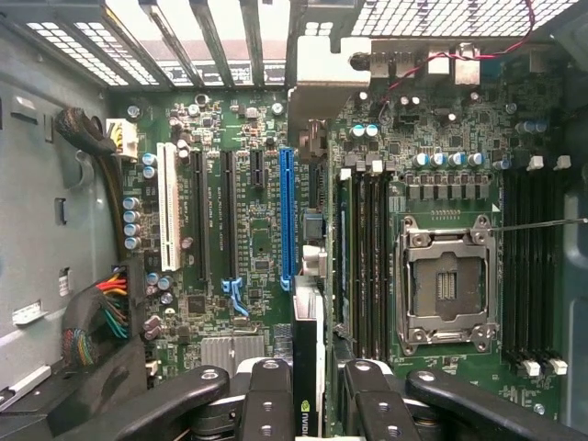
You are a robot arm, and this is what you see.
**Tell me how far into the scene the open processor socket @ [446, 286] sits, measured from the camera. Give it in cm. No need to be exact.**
26 centimetres

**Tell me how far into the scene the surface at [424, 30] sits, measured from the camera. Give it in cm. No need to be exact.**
21 centimetres

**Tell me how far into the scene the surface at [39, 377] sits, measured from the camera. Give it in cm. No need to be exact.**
17 centimetres

